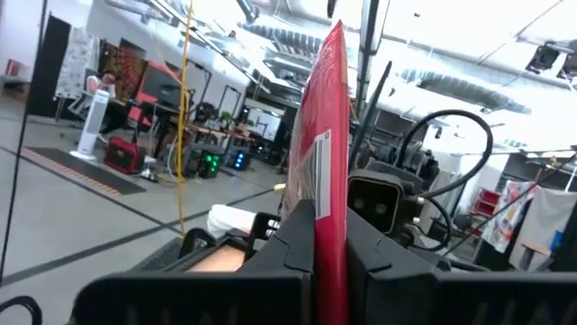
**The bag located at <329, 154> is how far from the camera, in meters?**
Approx. 0.086 meters

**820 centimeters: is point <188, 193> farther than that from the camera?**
No

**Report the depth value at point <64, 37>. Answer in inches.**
Approx. 183.9 inches

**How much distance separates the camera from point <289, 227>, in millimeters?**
Approx. 80 millimeters

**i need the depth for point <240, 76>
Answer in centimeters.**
Approx. 553.6 centimeters

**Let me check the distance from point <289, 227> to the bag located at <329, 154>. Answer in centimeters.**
Approx. 2.4 centimeters

